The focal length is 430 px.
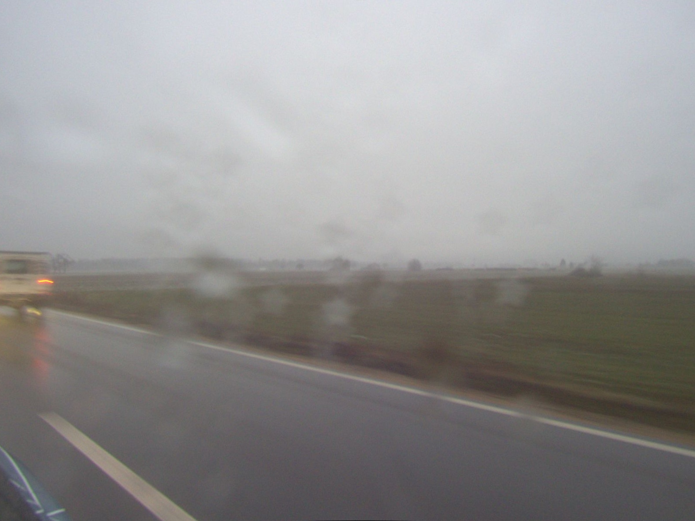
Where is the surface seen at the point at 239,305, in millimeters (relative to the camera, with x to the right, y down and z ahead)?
(-7368, 3049, 30171)

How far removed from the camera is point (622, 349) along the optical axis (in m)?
12.8

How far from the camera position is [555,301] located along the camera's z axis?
103ft

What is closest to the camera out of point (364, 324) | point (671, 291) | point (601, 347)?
point (601, 347)

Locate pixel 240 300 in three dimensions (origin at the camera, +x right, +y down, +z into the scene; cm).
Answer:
(-876, 320, 3616)

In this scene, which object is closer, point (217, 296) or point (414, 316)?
point (414, 316)

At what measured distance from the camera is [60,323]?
13382mm

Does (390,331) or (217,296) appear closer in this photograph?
(390,331)

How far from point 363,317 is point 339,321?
61.4 inches

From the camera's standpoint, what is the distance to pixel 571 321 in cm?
1919

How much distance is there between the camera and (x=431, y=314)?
22706 millimetres

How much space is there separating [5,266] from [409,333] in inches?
515

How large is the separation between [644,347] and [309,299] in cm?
2645

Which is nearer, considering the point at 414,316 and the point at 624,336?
the point at 624,336

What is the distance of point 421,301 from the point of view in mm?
32486

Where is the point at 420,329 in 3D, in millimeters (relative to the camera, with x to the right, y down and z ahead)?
(2989, 2742, 17554)

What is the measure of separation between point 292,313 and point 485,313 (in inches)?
420

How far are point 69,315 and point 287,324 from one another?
818 centimetres

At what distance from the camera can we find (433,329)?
57.6ft

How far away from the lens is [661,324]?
724 inches

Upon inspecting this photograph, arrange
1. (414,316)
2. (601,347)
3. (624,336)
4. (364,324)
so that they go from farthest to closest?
(414,316), (364,324), (624,336), (601,347)

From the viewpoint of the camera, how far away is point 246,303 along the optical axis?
3208cm

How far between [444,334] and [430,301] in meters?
16.3
